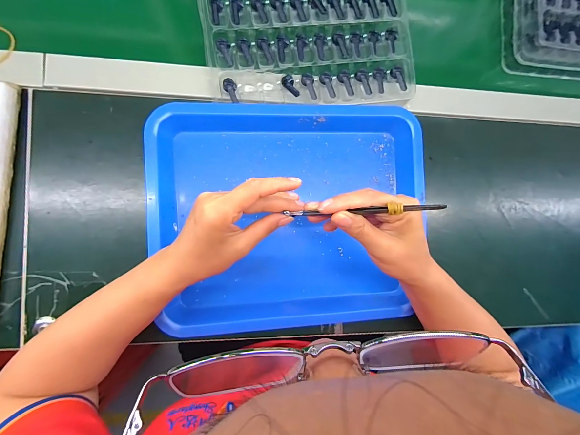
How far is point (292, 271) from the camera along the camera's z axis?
0.355m

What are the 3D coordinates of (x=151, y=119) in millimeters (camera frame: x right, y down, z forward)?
(-154, -109, 305)

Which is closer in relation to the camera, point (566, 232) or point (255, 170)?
point (255, 170)

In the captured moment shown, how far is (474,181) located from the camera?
1.285 feet

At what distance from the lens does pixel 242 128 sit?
1.115ft

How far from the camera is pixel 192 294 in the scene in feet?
1.092

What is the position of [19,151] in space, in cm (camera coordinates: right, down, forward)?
(-30.8, -7.5, 31.3)

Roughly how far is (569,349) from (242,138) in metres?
0.695

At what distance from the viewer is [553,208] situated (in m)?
0.407

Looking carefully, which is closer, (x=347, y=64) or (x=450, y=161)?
(x=347, y=64)

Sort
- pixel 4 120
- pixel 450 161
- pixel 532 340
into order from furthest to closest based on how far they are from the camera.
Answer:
1. pixel 532 340
2. pixel 450 161
3. pixel 4 120

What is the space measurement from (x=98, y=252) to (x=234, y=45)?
0.967 feet

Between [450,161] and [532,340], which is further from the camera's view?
[532,340]

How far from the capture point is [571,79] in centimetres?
42.1

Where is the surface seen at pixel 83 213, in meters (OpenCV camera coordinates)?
(-0.245, -0.005, 0.326)

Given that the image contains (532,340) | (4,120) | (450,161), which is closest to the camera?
(4,120)

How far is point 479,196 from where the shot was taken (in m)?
0.392

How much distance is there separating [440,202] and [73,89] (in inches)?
19.42

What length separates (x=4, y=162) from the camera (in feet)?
0.994

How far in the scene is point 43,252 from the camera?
32.0 centimetres

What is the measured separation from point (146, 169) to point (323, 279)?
24.9 centimetres

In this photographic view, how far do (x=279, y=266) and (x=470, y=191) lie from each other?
292 millimetres
